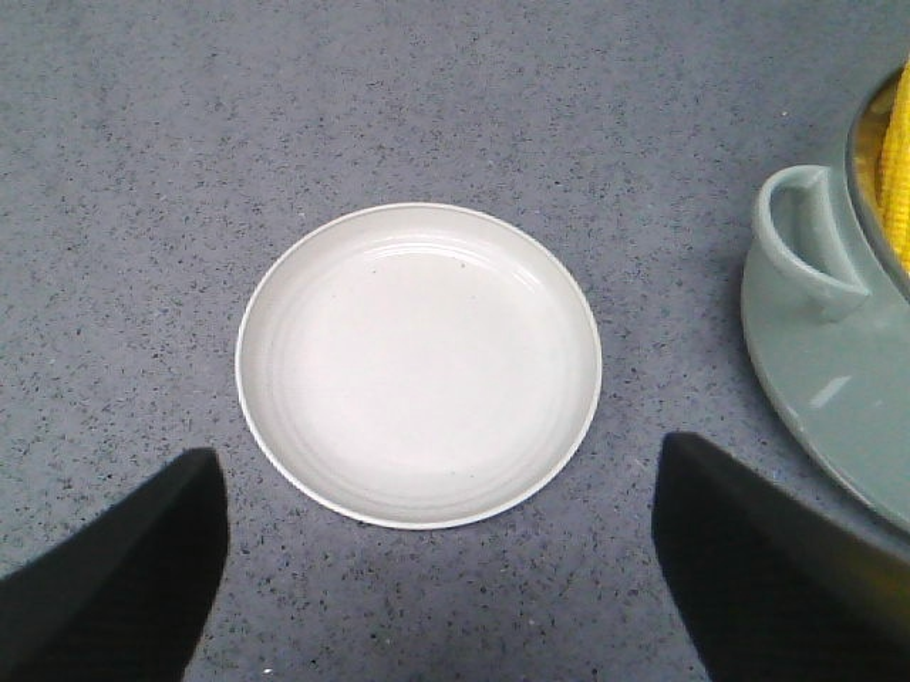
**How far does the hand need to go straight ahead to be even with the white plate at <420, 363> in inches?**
10.1

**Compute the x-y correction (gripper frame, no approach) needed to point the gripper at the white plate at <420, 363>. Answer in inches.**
0.3 to the left, 4.0 down

